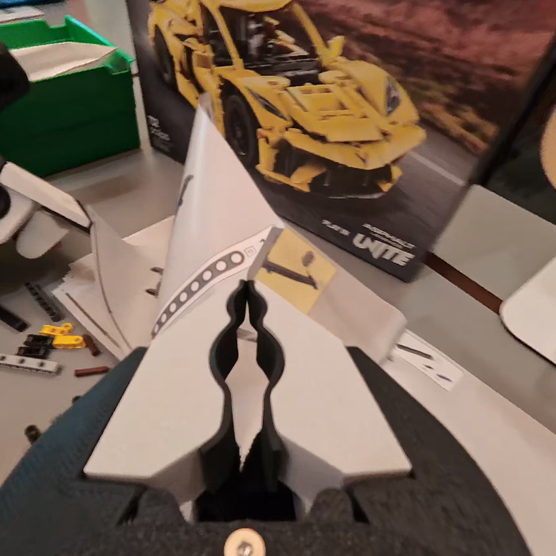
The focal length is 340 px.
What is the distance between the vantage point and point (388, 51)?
0.26 metres

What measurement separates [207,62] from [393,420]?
1.228 ft

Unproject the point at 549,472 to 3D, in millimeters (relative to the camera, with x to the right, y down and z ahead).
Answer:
(180, 131, 227)

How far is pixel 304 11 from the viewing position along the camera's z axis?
0.28 m

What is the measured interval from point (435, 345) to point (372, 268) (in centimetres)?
9.6

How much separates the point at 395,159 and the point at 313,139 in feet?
0.25

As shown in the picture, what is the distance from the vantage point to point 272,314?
109 millimetres

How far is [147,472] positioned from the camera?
58mm

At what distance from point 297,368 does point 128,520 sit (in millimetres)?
50

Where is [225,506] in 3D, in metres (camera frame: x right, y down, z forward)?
(-0.033, 0.142, 0.192)

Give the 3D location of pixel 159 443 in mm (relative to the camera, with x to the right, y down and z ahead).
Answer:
(-24, 34, 64)

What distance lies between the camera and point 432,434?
7.1cm

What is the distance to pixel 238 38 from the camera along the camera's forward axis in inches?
12.48

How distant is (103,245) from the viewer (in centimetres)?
32.9

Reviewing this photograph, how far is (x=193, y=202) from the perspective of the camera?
0.596ft

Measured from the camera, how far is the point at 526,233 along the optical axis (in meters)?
0.41

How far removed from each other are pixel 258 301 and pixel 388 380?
0.170ft
